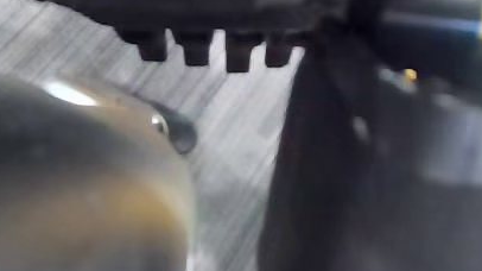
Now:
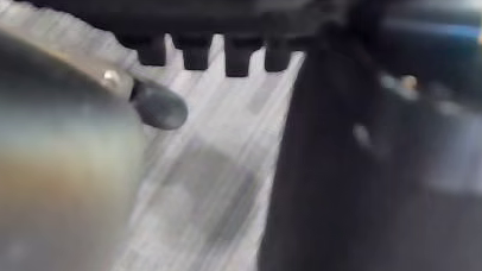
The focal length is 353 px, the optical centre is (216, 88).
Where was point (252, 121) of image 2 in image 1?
[262, 147]
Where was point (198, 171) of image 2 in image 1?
[207, 198]
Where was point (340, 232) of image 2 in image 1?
on the gripper
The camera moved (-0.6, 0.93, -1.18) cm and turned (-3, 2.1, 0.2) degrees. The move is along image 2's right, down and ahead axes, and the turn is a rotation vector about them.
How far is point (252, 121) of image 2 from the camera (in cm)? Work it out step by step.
Match in image 1: (262, 147)
Lens distortion: small
Without the rotation = (262, 147) rotated by (3, -2.1, -0.2) degrees = (249, 128)
Disparity in y = 128 − 121 = 7 px, too small to triangulate
Depth by eye ≈ 65.3 cm
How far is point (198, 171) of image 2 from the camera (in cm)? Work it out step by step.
Match in image 1: (207, 198)
Lens distortion: small
Without the rotation = (207, 198) rotated by (3, -2.1, -0.2) degrees = (195, 178)
Disparity in y = 178 − 171 = 7 px, too small to triangulate
Depth by eye ≈ 61.6 cm
